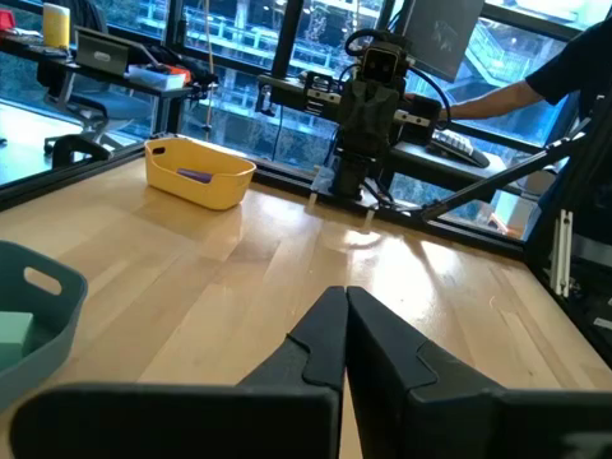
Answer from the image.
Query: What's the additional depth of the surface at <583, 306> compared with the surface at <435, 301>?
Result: 9.1 inches
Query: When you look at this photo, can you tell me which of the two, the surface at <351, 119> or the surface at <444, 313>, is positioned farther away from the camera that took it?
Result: the surface at <351, 119>
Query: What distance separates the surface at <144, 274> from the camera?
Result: 16.2 inches
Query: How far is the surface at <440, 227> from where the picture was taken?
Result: 29.6 inches
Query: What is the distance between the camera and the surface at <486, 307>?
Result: 21.5 inches
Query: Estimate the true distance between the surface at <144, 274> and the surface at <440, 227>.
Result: 21.0 inches
